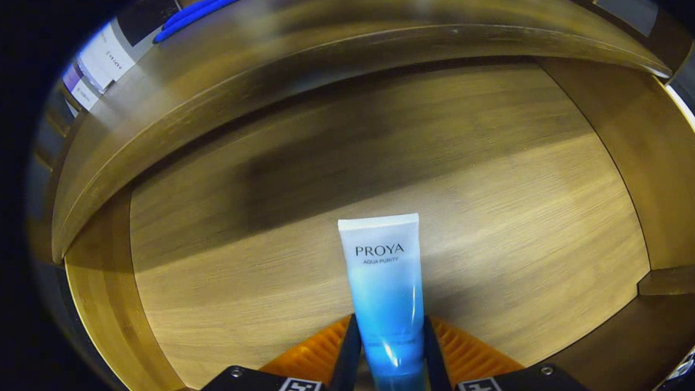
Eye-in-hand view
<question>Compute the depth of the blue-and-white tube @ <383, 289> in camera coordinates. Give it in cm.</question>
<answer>about 11.2 cm</answer>
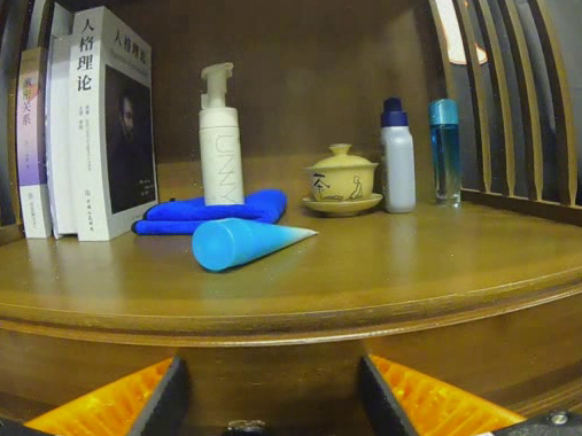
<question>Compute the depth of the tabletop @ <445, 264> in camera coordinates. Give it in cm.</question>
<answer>about 20.5 cm</answer>
